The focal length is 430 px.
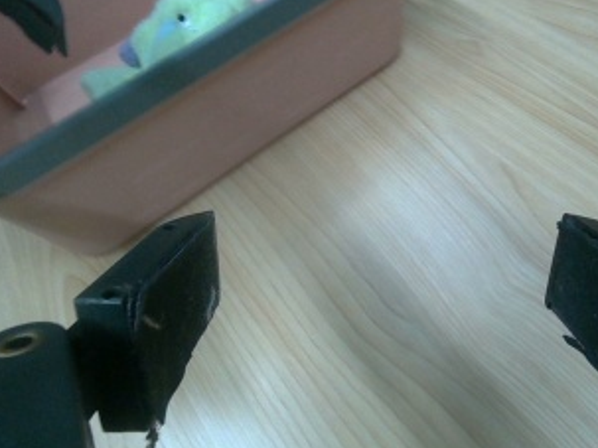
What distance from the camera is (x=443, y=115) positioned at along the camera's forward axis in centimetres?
24.8

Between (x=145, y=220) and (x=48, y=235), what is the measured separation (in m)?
0.046

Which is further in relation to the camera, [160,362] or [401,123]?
[401,123]

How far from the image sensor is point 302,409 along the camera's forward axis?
18.9 cm

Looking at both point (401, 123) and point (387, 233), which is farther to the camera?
point (401, 123)

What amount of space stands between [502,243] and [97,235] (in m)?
0.207

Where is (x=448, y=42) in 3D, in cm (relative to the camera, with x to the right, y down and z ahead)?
(10.0, -12.1, 27.5)

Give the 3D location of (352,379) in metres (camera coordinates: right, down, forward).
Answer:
(0.024, 0.069, 0.190)

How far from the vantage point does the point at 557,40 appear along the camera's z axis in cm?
25.6

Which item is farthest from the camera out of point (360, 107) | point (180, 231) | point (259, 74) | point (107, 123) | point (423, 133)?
point (360, 107)

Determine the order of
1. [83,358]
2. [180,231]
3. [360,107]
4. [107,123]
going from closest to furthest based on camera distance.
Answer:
[83,358] < [180,231] < [107,123] < [360,107]

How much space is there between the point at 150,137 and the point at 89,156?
1.08 inches

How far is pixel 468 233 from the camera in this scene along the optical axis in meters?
0.209

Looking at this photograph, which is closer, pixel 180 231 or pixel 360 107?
pixel 180 231

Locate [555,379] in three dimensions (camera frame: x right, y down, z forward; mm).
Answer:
(107, 65, 169)

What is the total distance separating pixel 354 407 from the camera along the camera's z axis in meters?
0.184

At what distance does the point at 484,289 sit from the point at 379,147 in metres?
0.101

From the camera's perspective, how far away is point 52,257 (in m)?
0.263

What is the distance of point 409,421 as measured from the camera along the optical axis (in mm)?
176

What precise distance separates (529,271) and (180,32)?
23.1 cm

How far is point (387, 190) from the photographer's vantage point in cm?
23.2

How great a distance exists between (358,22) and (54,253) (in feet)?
0.718

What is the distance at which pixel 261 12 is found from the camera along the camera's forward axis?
0.632 ft
